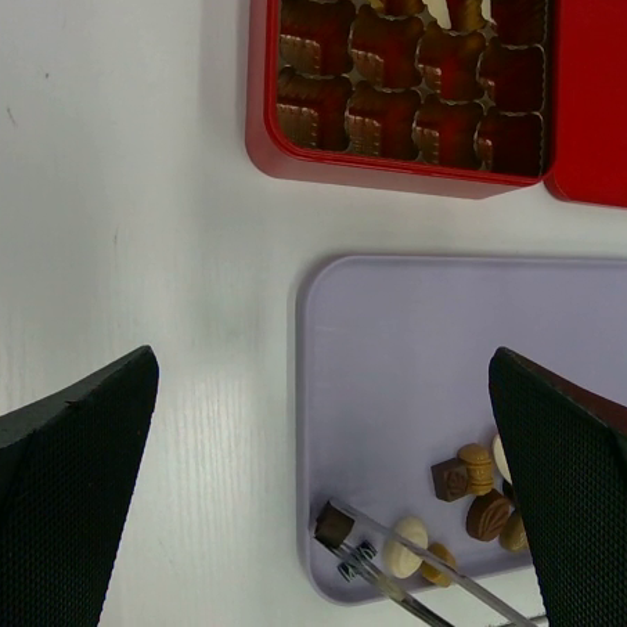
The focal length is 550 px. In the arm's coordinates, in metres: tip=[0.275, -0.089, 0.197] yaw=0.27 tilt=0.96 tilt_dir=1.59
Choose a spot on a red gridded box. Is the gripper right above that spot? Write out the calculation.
Red gridded box: at (403, 79)
Where the gripper would land: (222, 339)
Error right in the picture ≈ 0.107 m
Error up in the picture ≈ 0.163 m
Picture right, in the arm's axes = (cos(yaw), sin(yaw)) = (cos(0.27), sin(0.27)) = (0.964, 0.267)
Picture up, in the arm's axes = (-sin(yaw), cos(yaw)) = (-0.267, 0.964)
Move = error right · picture right + error up · picture up = 0.107 · (0.964, 0.267) + 0.163 · (-0.267, 0.964) = (0.060, 0.186) m
Goal = tip + move = (0.275, -0.089) + (0.060, 0.186) = (0.335, 0.097) m
Distance to move = √(0.060² + 0.186²) = 0.195 m
Lined up (within 0.02 m)? 0.195 ≥ 0.02, so no
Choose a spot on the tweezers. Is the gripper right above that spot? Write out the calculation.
Tweezers: at (465, 582)
Where the gripper would land: (222, 339)
Error right in the picture ≈ 0.163 m
Error up in the picture ≈ -0.166 m
Picture right, in the arm's axes = (cos(yaw), sin(yaw)) = (cos(0.27), sin(0.27)) = (0.964, 0.267)
Picture up, in the arm's axes = (-sin(yaw), cos(yaw)) = (-0.267, 0.964)
Move = error right · picture right + error up · picture up = 0.163 · (0.964, 0.267) + (-0.166) · (-0.267, 0.964) = (0.201, -0.117) m
Goal = tip + move = (0.275, -0.089) + (0.201, -0.117) = (0.476, -0.206) m
Distance to move = √(0.201² + (-0.117)²) = 0.233 m
Lined up (within 0.02 m)? 0.233 ≥ 0.02, so no
